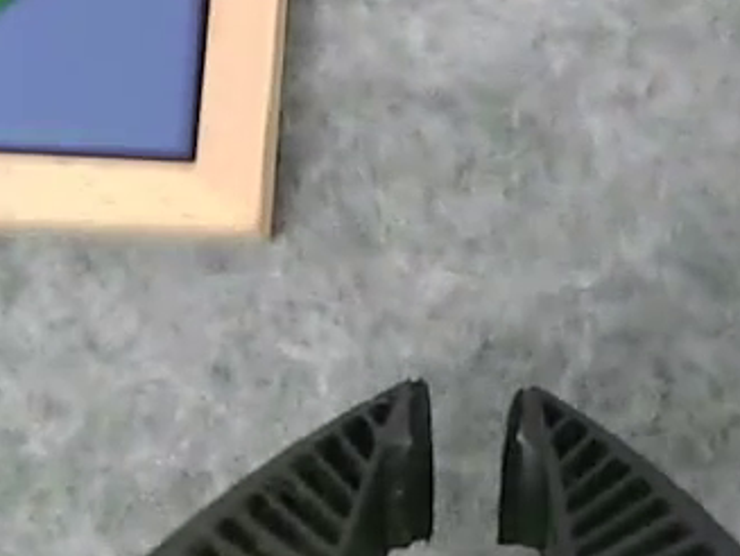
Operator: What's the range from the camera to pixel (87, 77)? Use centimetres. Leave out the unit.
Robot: 16.1
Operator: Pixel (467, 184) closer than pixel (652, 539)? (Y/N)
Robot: N
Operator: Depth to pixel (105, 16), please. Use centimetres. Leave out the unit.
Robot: 16.2
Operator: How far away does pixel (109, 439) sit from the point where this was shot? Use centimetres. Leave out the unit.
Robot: 15.5
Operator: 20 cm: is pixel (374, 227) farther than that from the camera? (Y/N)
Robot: N
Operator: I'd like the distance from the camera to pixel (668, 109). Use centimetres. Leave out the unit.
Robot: 16.3
